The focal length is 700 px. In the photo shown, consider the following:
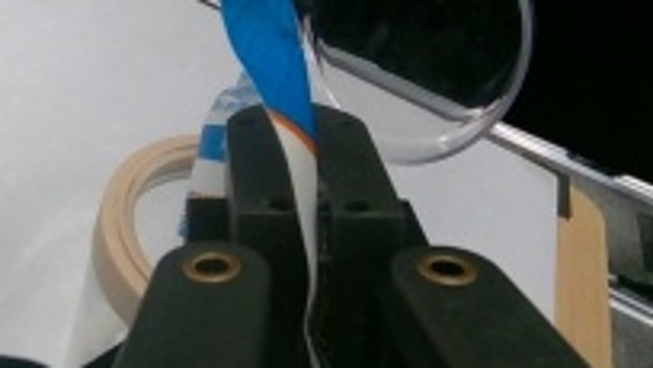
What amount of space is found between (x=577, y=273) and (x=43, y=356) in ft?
1.009

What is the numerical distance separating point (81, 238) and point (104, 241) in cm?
11.6

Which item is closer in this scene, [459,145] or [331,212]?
[331,212]

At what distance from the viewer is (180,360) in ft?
0.203

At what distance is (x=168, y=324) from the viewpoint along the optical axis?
0.067 metres

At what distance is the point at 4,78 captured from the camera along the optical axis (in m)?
0.342

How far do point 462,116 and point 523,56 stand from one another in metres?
0.027

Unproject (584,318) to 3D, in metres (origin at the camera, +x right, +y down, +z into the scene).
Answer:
(0.139, 0.074, 0.399)

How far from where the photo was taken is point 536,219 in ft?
1.415

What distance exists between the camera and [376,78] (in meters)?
0.235

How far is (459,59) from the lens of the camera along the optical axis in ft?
0.731

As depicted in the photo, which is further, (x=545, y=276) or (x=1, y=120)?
(x=545, y=276)

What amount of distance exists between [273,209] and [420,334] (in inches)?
1.10

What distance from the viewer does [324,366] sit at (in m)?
0.093

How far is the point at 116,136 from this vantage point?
34.4cm

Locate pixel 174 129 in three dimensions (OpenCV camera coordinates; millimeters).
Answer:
(-81, -29, 364)

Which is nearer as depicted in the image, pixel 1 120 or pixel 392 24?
pixel 392 24
